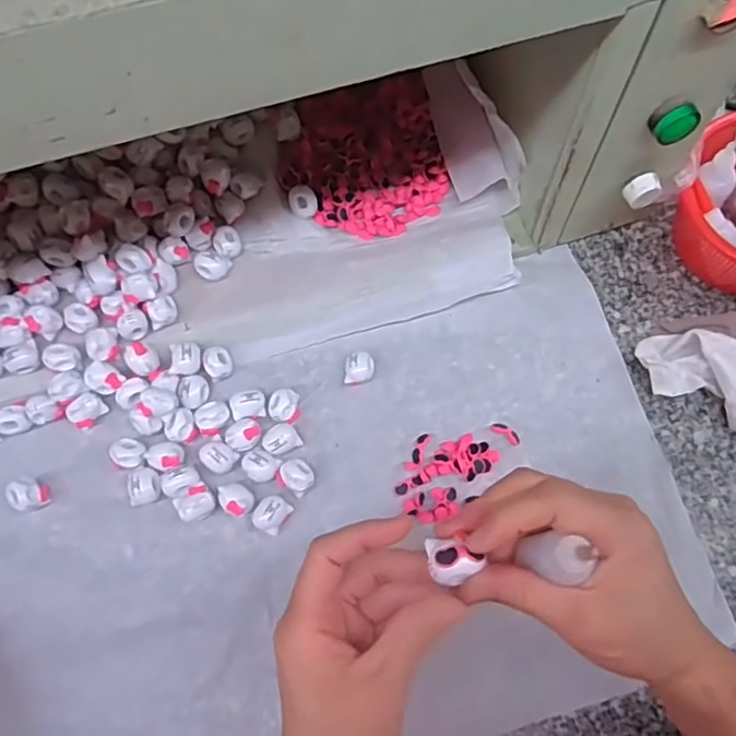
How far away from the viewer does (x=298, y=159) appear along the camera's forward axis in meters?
0.508

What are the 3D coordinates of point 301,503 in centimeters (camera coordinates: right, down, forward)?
(-4.7, 9.9, 44.4)

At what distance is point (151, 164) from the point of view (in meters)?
0.497

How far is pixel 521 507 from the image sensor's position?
0.256 meters

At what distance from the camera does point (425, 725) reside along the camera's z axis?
39.1 cm

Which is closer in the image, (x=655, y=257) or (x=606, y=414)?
(x=606, y=414)

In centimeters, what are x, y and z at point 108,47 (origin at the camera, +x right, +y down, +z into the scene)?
(-9.8, -12.2, 24.1)

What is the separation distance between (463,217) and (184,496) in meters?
0.308

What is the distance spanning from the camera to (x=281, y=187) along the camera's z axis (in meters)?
0.505

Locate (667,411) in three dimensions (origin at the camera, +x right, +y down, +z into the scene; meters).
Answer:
(0.233, 0.034, 0.460)

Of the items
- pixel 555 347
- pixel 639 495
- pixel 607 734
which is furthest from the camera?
pixel 555 347

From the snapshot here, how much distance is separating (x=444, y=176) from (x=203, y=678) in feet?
1.355

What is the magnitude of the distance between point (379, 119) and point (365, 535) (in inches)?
15.22

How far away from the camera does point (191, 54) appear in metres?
0.251

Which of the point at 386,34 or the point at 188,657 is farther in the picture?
the point at 188,657

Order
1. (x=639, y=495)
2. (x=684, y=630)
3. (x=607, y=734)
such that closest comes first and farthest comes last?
(x=684, y=630) → (x=607, y=734) → (x=639, y=495)

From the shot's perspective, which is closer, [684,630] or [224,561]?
[684,630]

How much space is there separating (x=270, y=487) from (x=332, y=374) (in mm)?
98

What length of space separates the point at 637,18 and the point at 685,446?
0.295m

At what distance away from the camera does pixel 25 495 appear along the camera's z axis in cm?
43.8

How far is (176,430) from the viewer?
45.2 cm

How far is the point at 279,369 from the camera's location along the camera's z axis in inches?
18.99

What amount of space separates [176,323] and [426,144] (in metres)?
0.252
